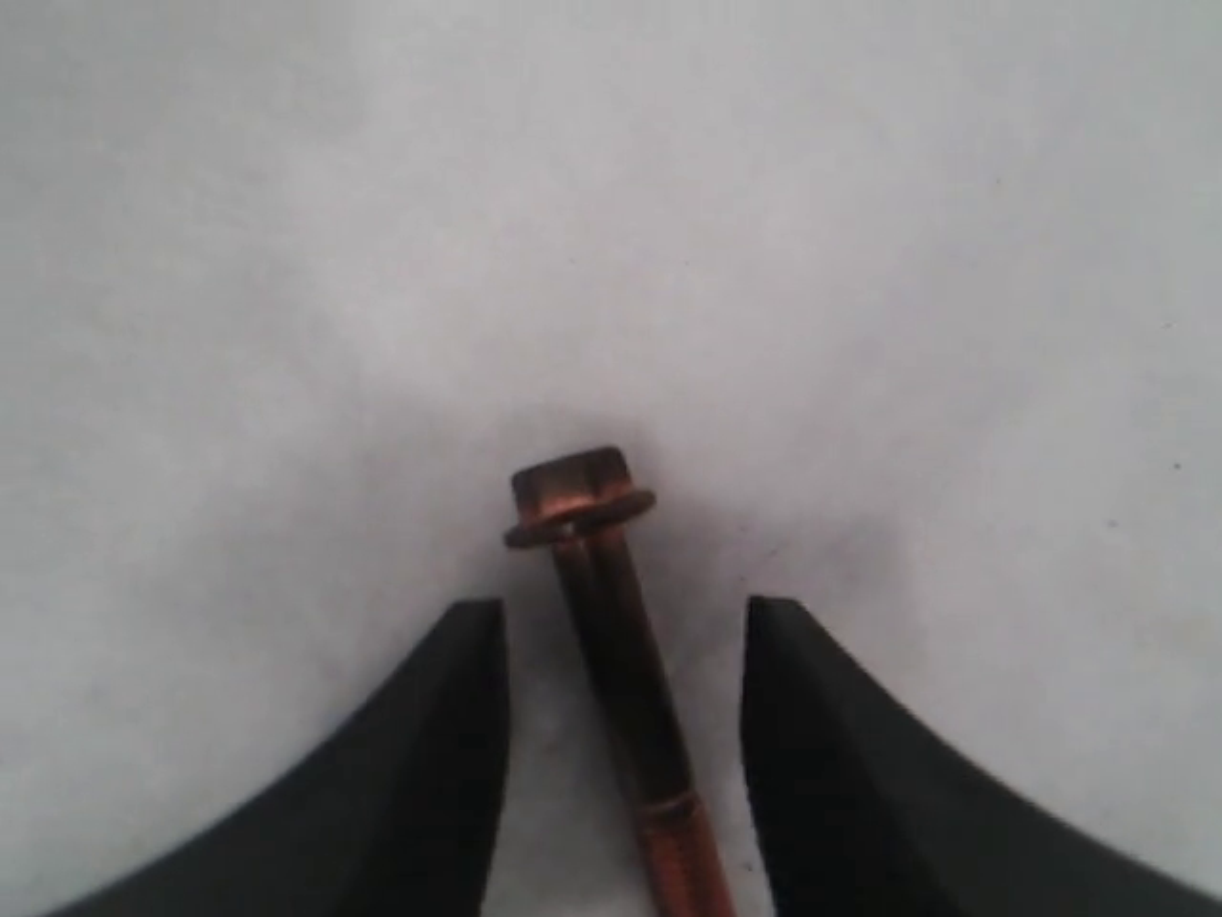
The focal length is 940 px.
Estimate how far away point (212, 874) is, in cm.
6.3
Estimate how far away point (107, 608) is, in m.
0.111
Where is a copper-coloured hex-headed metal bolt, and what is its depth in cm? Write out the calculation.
Pixel: (579, 497)
Opposite edges: (568, 456), (646, 865)
Apparent size = sqrt((646 - 568)^2 + (865 - 456)^2) = 416 px
Real size ≈ 5.1 cm
Distance from the camera = focal length * real size / apparent size = 940 * 5.1 / 416 = 11.5 cm
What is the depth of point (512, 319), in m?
0.129
